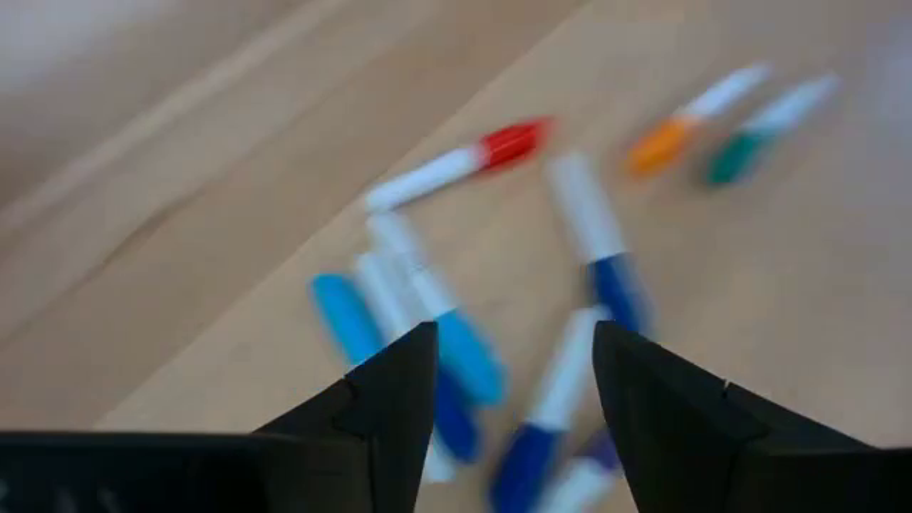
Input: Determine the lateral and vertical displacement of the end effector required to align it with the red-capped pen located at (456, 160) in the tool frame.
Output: left 1.2 centimetres, then up 2.7 centimetres
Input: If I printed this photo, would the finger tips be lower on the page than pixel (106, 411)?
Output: no
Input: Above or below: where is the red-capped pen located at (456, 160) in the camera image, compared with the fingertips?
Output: above
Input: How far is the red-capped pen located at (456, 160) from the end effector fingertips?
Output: 11.5 centimetres
